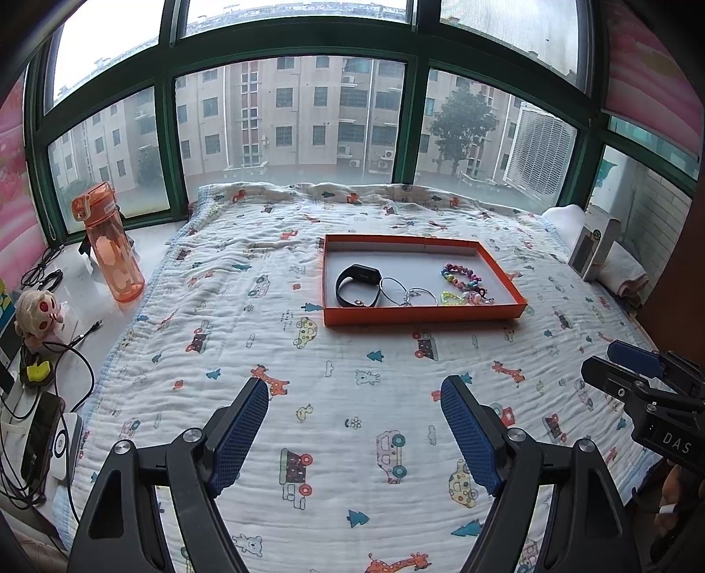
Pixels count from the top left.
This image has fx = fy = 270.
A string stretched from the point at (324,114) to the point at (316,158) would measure 116 mm.
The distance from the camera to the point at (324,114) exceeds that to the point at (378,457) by 303 mm.
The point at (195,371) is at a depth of 272 mm.
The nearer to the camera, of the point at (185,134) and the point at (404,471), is the point at (404,471).
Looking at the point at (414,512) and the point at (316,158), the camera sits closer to the point at (414,512).
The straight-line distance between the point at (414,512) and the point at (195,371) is 274 mm.
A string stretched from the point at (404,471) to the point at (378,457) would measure 28 mm.
